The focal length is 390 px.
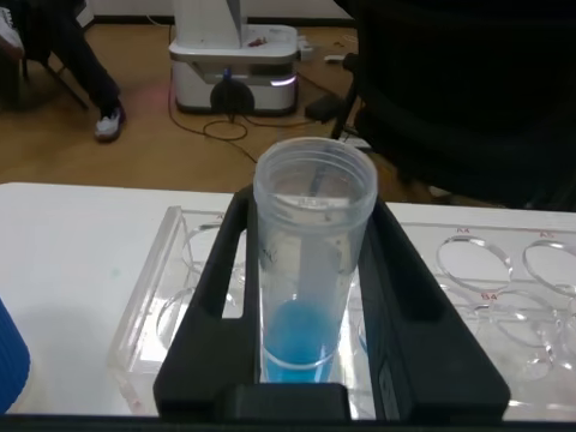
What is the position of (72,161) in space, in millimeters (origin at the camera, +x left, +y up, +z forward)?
(875, 222, 1527)

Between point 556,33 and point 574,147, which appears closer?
point 556,33

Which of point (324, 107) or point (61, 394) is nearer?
point (61, 394)

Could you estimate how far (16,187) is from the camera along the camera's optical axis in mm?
294

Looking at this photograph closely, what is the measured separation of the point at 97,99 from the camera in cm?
159.5

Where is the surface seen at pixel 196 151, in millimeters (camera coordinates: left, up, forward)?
(385, 269, 1604)

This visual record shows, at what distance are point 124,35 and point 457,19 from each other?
2674mm

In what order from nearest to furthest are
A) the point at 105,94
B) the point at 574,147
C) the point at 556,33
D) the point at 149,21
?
the point at 556,33 → the point at 574,147 → the point at 105,94 → the point at 149,21

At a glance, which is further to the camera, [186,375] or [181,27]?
[181,27]

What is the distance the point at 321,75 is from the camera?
7.470ft

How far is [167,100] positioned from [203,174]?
67.2 cm

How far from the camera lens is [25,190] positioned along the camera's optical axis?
0.957ft

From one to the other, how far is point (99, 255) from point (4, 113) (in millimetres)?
2059

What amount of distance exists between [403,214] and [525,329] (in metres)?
0.11

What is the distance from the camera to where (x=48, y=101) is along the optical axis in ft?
6.19

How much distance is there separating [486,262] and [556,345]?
6.1 centimetres

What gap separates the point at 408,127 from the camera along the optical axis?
2.670ft

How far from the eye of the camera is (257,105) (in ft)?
5.88

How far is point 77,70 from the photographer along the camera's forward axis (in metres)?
1.50

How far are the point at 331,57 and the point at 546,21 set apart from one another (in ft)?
6.83

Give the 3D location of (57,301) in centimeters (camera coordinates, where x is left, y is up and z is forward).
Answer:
(13.5, -5.0, 21.9)

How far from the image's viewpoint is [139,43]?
2.49m

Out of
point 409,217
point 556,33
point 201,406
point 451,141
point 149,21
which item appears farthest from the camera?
point 149,21
